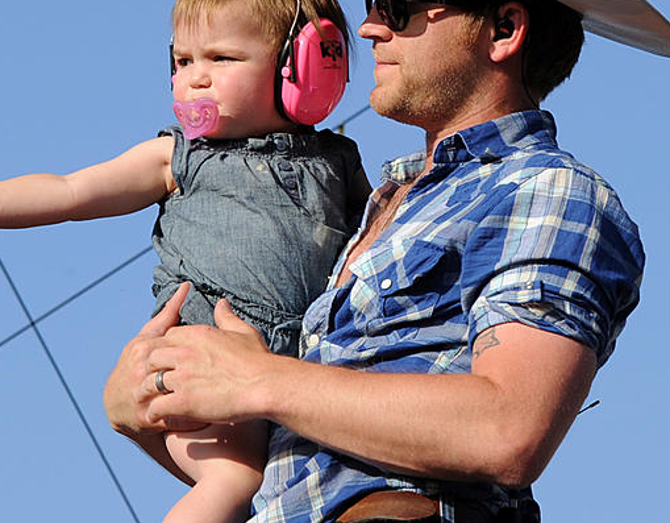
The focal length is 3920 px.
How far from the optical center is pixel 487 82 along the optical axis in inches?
186

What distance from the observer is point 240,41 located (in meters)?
5.54

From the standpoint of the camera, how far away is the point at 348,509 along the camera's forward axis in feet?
13.9

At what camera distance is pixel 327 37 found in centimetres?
558

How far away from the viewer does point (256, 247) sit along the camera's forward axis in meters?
5.35

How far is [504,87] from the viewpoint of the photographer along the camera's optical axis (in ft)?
15.6

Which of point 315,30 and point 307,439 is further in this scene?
point 315,30

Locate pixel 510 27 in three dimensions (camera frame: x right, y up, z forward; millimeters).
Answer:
(212, 284, 4758)

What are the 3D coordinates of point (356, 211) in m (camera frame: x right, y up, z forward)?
(0.03, 0.07, 5.70)

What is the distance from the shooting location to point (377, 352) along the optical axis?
171 inches

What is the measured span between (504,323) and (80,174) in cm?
171

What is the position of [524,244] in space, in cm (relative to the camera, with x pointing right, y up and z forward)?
(20, 2, 418)

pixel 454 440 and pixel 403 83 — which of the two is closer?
pixel 454 440

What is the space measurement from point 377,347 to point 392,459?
354 mm

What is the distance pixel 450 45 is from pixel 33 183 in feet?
3.80

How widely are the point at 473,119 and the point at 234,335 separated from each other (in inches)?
18.4

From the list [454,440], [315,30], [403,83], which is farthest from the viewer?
[315,30]

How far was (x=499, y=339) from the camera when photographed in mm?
4069

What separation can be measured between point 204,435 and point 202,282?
1.00ft

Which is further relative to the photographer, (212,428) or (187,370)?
(212,428)

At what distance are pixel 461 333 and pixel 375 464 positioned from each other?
0.24 metres

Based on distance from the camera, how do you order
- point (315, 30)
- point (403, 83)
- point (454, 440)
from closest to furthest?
point (454, 440), point (403, 83), point (315, 30)

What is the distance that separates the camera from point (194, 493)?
17.1 feet
